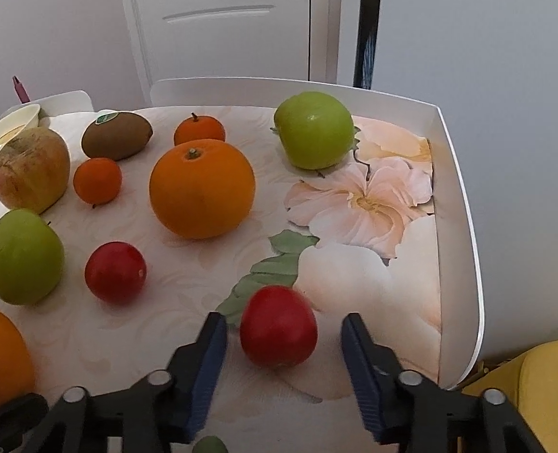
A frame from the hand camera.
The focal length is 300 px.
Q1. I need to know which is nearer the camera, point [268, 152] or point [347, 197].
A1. point [347, 197]

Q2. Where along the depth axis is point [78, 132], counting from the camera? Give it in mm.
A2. approx. 272mm

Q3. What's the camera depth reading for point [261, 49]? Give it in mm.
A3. approx. 987mm

